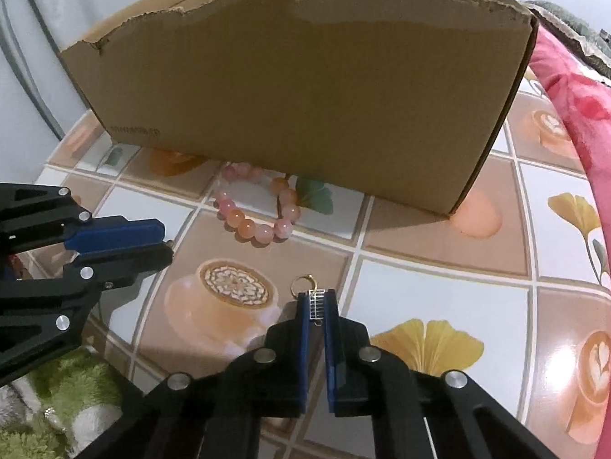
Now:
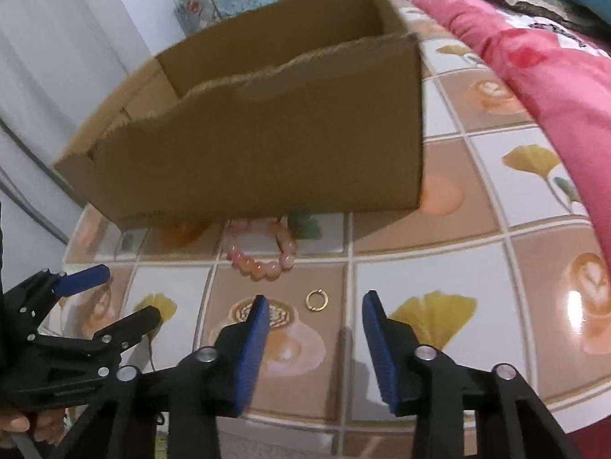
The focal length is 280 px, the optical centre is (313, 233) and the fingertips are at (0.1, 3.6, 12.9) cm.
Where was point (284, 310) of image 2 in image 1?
[262, 287]
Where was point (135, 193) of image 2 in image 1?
[138, 103]
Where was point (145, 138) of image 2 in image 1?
[164, 37]
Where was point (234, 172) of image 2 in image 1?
[255, 107]
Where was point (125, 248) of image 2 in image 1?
[110, 162]
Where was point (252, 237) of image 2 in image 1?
[250, 189]
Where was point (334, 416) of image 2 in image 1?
[286, 426]
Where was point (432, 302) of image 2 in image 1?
[436, 333]
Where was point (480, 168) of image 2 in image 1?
[524, 201]
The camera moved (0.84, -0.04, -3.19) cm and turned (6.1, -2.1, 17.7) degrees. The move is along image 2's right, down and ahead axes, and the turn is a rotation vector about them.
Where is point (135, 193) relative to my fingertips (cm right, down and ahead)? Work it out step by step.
Same point in image 1: (138, 103)
Lens distortion: too large to triangulate
Estimated depth ≈ 19.2 cm
Right of the camera ≈ -14.5 cm
Down from the camera ≈ -3.3 cm
From the fingertips = (right, down, depth) - fingertips = (-14.5, -3.3, 19.2) - (0.1, 3.6, 12.9) = (-14.6, -6.9, 6.3) cm
If I closed now, would that point be between the fingertips? no
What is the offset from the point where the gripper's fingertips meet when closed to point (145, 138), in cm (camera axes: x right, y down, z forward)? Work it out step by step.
Same point in image 1: (164, 37)
Lens distortion: too large to triangulate
Estimated depth ≈ 13.8 cm
Right of the camera ≈ -10.0 cm
Down from the camera ≈ -5.6 cm
From the fingertips = (right, down, depth) - fingertips = (-10.0, -5.6, 13.8) - (0.1, 3.6, 12.9) = (-10.1, -9.2, 0.9) cm
If I closed now, would that point be between the fingertips? no
